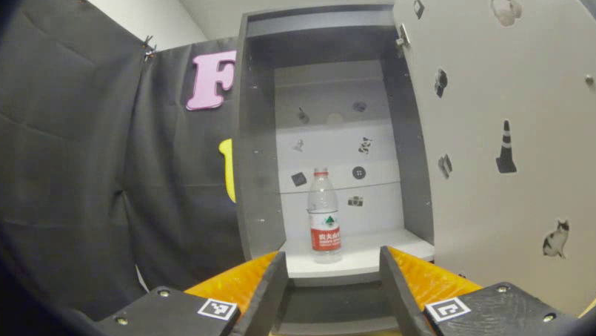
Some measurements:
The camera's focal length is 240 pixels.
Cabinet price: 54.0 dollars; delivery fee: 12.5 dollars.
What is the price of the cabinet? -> The cabinet's price is 54.0 dollars.
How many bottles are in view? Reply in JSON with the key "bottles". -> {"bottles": 1}
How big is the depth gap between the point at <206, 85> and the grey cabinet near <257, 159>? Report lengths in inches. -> Depth difference is 18.1 inches.
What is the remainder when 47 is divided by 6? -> The remainder is 5.
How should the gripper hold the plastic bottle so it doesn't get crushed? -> Gently, around its middle
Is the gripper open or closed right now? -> Open
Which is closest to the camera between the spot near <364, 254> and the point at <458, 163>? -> The point at <458, 163> is nearer the lens.
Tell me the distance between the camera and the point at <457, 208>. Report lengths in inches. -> Its depth is about 11.8 inches.
